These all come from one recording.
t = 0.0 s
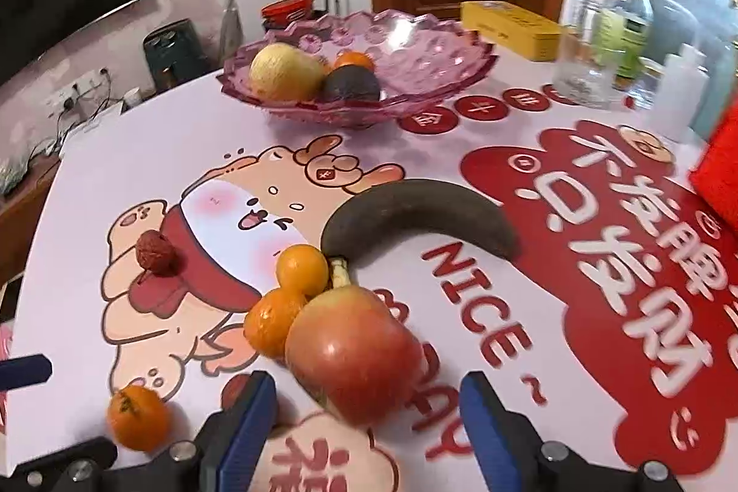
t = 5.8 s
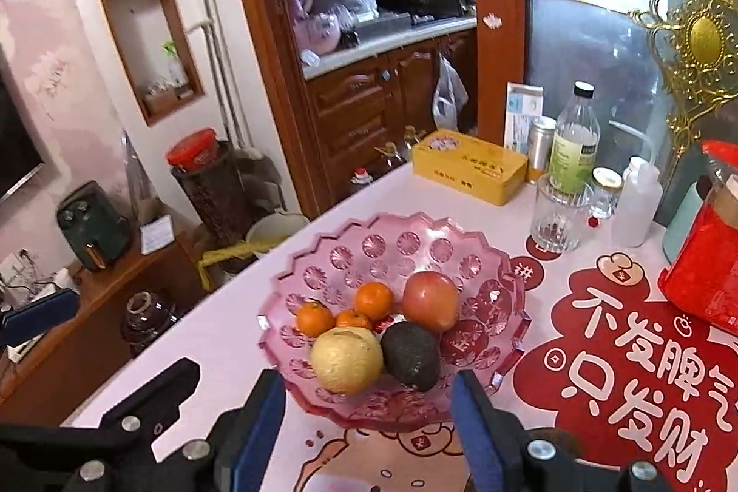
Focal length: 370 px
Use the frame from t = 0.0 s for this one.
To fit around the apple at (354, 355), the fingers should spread 2.5 in.
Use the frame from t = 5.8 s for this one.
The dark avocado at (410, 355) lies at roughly 13.4 in from the camera.
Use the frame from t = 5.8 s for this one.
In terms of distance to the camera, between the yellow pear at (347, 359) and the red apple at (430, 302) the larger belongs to the red apple.
